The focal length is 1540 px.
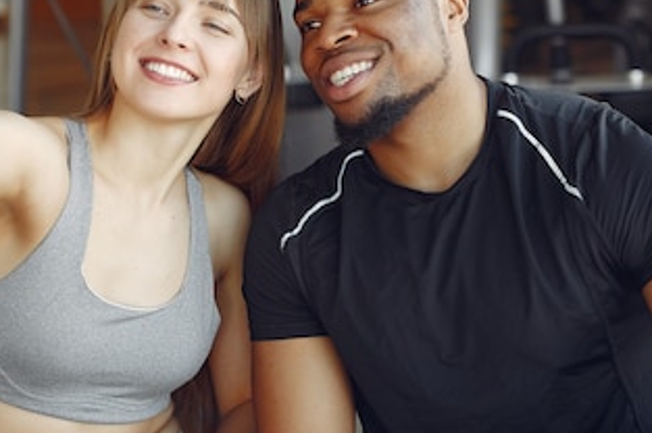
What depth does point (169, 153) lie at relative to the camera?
1.56 metres

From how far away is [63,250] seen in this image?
1.46 meters

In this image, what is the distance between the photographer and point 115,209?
5.00 ft

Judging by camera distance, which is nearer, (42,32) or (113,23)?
(113,23)

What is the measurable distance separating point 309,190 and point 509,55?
105 inches

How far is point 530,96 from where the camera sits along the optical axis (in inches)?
62.8

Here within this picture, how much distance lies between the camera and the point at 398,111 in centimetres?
151

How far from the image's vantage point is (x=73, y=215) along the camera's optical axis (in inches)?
58.0

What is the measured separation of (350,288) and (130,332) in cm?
22

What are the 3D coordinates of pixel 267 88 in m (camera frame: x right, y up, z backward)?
(-0.06, 0.14, -1.65)

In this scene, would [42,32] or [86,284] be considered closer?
[86,284]

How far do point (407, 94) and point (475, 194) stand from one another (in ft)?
0.39

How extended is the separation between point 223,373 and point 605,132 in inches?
19.3

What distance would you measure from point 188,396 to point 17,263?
323 mm

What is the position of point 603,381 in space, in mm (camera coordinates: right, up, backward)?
(271, -162, -1518)

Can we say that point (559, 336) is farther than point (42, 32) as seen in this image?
No

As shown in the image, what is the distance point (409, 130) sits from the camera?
60.5 inches

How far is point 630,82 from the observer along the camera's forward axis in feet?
14.3

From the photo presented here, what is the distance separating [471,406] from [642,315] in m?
0.19

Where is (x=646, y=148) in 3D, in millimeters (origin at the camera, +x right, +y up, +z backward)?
(306, 64, -1491)

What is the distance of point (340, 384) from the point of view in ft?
5.20
